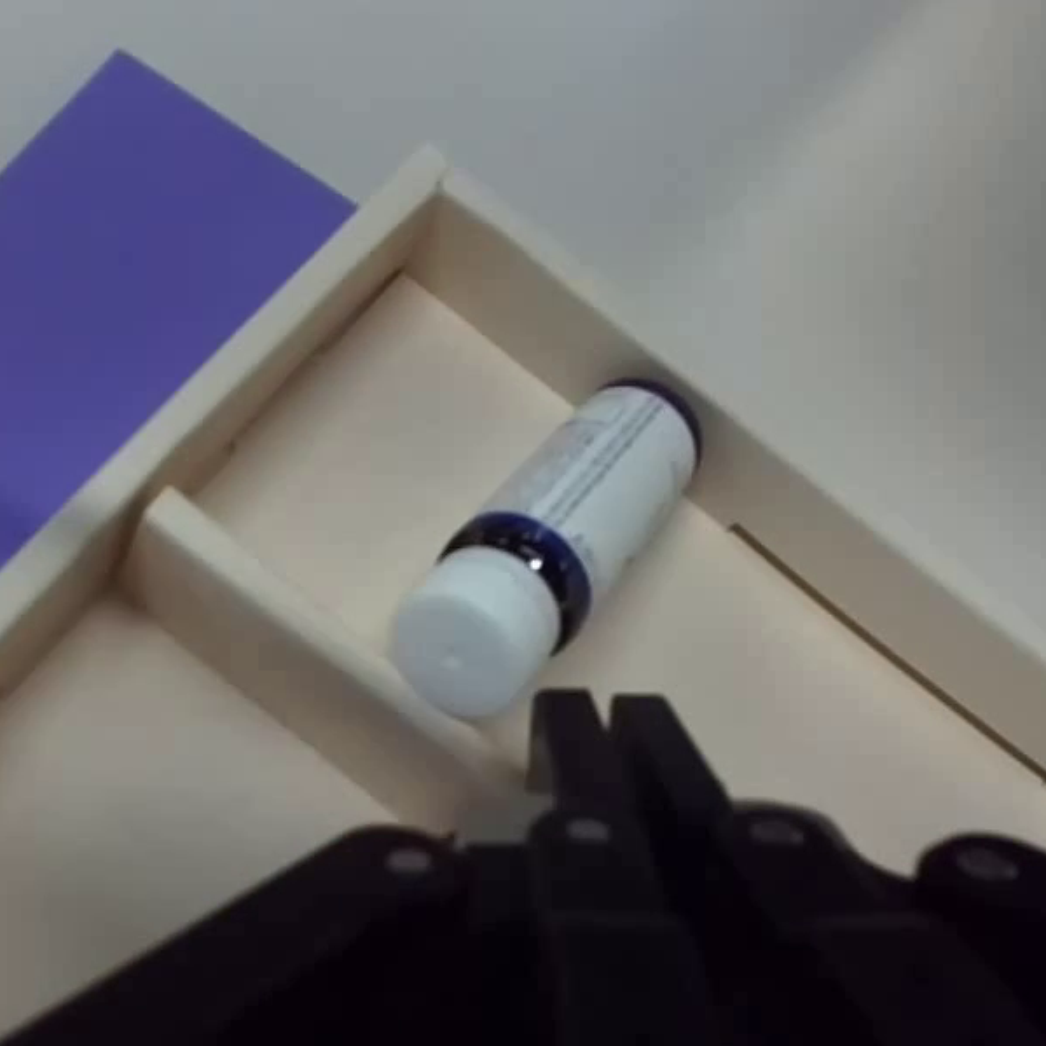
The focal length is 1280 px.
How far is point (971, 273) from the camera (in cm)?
30.4
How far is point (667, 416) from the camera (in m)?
0.226
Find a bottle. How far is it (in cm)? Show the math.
Position in the image: (559, 529)
Endpoints: (494, 496), (603, 595)
Apparent size = sqrt((603 - 494)^2 + (595 - 496)^2) = 147 px
True size: about 2.2 cm
Distance = focal length * true size / apparent size = 1280 * 2.2 / 147 = 19.2 cm
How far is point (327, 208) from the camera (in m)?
0.249
